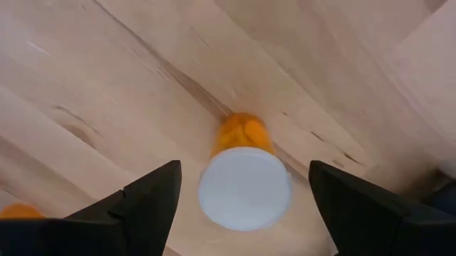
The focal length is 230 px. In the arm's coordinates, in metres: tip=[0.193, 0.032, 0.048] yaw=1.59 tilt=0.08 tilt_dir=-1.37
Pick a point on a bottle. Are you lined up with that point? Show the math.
Bottle: pixel (244, 183)
Going straight down, the gripper lands at: (248, 168)
Gap right in the picture ≈ -0.001 m
Gap up in the picture ≈ -0.007 m
Picture right, in the arm's axes = (cos(yaw), sin(yaw)) = (cos(1.59), sin(1.59)) = (-0.019, 1.000)
Picture up, in the arm's axes = (-sin(yaw), cos(yaw)) = (-1.000, -0.019)
Move = gap right × picture right + gap up × picture up = -0.001 × (-0.019, 1.000) + (-0.007) × (-1.000, -0.019) = (0.007, -0.001) m
New position = tip + move = (0.193, 0.032) + (0.007, -0.001) = (0.200, 0.031) m
Length of the move = √(0.007² + (-0.001)²) = 0.007 m
Lined up (within 0.02 m)? 0.007 < 0.02, so yes
